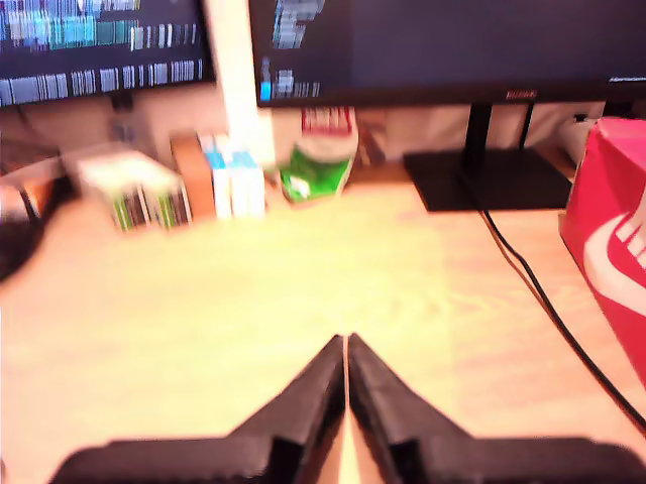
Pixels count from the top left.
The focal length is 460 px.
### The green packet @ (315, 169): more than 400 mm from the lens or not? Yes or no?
yes

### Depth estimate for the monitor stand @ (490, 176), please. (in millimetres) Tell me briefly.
Somewhere near 574 mm.

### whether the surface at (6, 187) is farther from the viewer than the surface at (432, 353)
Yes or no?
yes

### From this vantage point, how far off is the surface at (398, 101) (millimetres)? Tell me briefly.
485 mm from the camera.

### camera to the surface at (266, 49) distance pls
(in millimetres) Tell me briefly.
It's about 458 mm away.

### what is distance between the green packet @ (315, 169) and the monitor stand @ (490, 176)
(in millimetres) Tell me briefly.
About 221 mm apart.

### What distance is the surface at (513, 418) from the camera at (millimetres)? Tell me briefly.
Its depth is about 275 mm.

